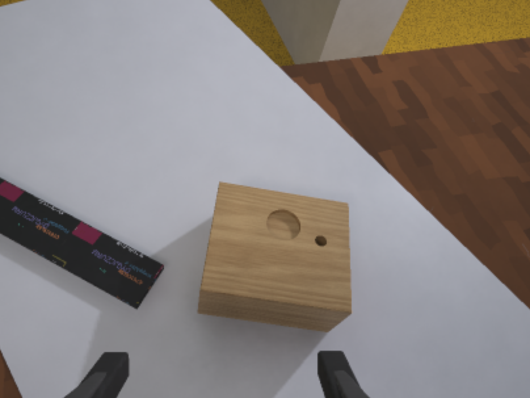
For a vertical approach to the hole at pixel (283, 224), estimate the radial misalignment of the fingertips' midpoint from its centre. About 8.2 centimeters.
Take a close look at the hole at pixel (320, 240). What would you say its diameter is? About 0.6 centimeters.
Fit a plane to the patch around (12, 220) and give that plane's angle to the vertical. About 90 degrees.
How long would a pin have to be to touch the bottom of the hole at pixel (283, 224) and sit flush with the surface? About 0.3 centimeters.
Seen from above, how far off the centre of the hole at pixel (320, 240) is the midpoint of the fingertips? About 8.5 centimeters.
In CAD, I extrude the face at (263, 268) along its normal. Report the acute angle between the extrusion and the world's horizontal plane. About 90 degrees.
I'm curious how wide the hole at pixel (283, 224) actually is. About 1.9 centimeters.
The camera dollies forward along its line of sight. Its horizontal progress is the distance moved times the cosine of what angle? About 57 degrees.
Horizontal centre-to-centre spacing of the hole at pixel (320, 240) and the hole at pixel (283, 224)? About 2.1 centimeters.
